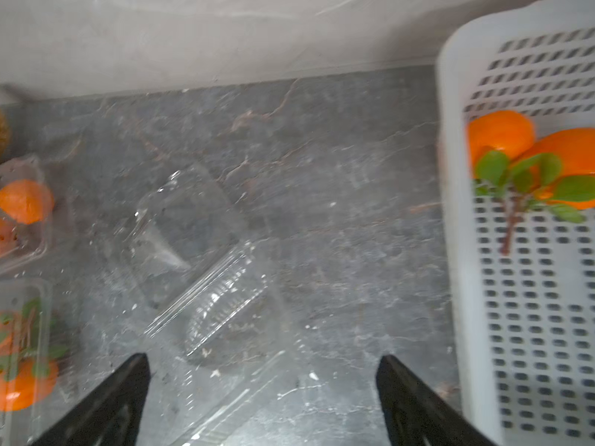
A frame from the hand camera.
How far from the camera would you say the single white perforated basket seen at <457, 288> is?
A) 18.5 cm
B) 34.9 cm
A)
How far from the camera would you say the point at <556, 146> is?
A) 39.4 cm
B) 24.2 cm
B)
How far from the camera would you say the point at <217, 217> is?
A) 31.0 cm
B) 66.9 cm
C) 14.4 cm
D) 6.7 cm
A)
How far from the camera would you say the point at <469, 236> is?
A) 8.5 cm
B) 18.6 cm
B)
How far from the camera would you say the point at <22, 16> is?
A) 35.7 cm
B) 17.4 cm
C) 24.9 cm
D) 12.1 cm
C)
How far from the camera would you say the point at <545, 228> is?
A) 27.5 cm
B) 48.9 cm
A)
